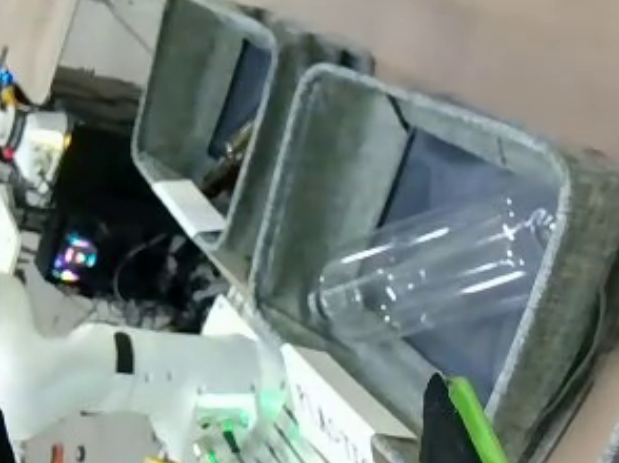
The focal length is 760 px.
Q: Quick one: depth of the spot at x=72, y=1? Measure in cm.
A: 175.0cm
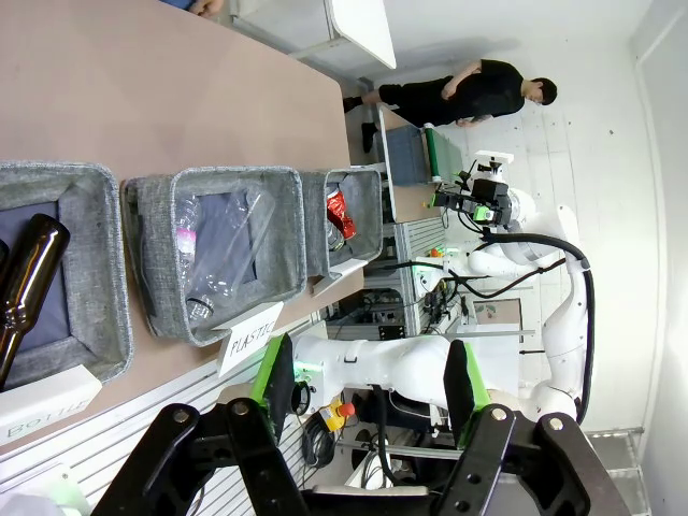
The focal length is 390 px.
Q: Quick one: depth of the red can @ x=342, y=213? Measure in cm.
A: 90.1cm
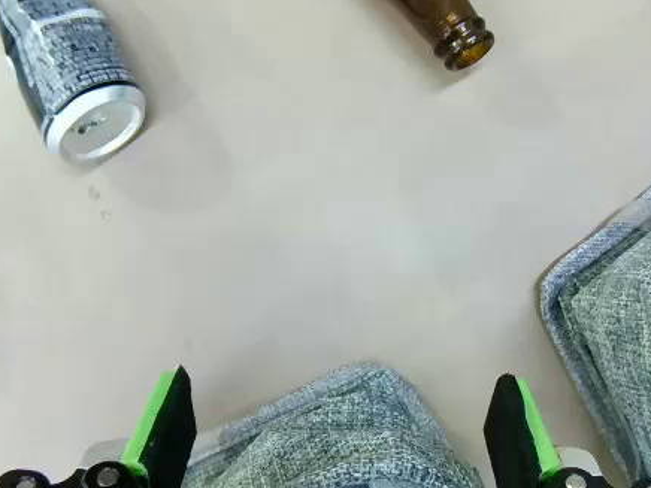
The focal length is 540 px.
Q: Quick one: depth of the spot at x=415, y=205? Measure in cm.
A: 24.1cm
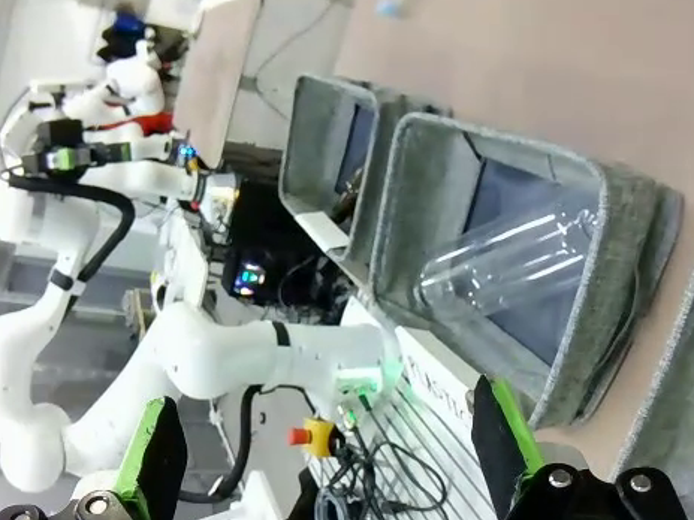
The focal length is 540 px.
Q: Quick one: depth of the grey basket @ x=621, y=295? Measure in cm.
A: 37.8cm
